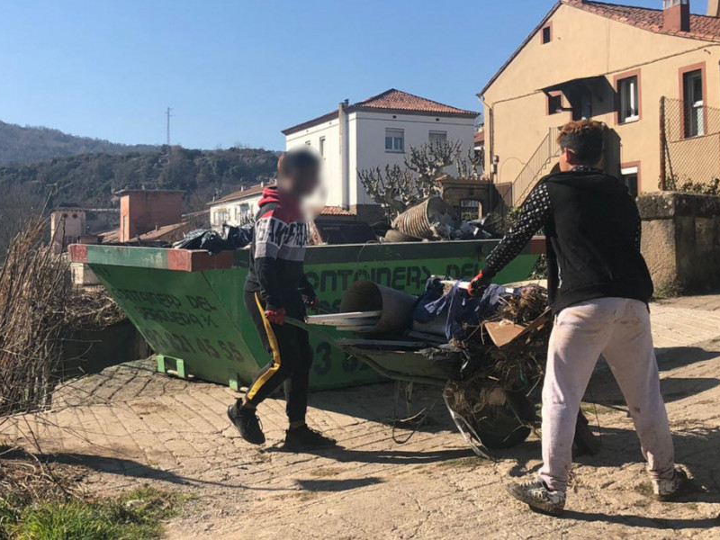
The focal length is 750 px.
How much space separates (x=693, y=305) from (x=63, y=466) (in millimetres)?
8070

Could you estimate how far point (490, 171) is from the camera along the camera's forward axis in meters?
32.2

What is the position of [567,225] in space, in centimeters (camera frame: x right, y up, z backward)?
(96, 21, -347)

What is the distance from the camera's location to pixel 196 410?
5994 millimetres

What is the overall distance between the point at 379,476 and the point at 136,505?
4.33ft

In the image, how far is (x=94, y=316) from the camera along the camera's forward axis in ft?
31.9

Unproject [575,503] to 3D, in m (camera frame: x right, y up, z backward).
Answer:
(1.01, -1.09, -3.50)

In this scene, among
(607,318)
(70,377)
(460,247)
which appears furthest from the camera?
(70,377)

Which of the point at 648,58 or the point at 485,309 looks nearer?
the point at 485,309

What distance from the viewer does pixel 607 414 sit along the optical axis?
5.11m

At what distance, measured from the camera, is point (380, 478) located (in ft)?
13.9

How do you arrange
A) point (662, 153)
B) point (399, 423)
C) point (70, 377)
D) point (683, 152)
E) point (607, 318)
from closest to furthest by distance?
point (607, 318) → point (399, 423) → point (70, 377) → point (662, 153) → point (683, 152)

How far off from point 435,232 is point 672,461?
382cm

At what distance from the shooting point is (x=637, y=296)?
338 centimetres

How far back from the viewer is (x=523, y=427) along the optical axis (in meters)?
4.47

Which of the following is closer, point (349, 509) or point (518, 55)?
point (349, 509)

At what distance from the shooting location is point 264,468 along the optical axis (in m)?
4.60

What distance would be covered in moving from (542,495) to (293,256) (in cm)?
228

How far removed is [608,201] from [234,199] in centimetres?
5218

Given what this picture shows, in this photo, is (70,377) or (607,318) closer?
(607,318)

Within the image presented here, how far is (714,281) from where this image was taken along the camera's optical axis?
10881 mm

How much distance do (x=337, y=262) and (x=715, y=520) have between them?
11.5 feet

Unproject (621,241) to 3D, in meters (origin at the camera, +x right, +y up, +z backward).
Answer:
(1.21, 0.13, -3.44)
